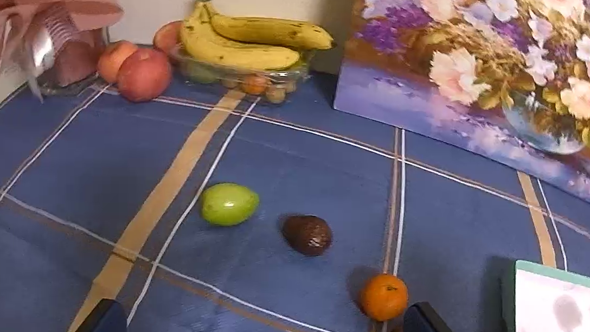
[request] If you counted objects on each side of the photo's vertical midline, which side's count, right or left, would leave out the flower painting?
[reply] left
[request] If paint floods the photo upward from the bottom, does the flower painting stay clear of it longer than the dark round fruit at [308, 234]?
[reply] yes
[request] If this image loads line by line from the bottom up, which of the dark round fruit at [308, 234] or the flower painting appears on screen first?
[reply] the dark round fruit
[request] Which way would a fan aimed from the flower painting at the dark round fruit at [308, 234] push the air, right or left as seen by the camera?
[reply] left
